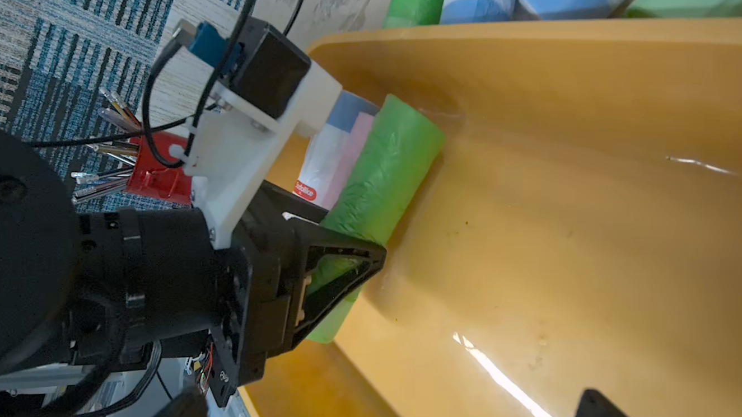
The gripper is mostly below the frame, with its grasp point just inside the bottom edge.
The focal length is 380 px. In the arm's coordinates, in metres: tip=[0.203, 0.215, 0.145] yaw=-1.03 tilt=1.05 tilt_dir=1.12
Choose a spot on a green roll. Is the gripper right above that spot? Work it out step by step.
Green roll: pixel (403, 146)
Going straight down, the gripper lands at: (580, 379)
Error right in the image ≈ -0.077 m
Error up in the image ≈ 0.129 m
Image right, in the arm's axes = (cos(yaw), sin(yaw)) = (cos(-1.03), sin(-1.03)) = (0.515, -0.857)
Image up, in the arm's axes = (-sin(yaw), cos(yaw)) = (0.857, 0.515)
Move = error right × image right + error up × image up = -0.077 × (0.515, -0.857) + 0.129 × (0.857, 0.515) = (0.071, 0.132) m
New position = tip + move = (0.203, 0.215) + (0.071, 0.132) = (0.274, 0.347) m
Length of the move = √(0.071² + 0.132²) = 0.150 m
Lined up (within 0.02 m)? 0.150 ≥ 0.02, so no
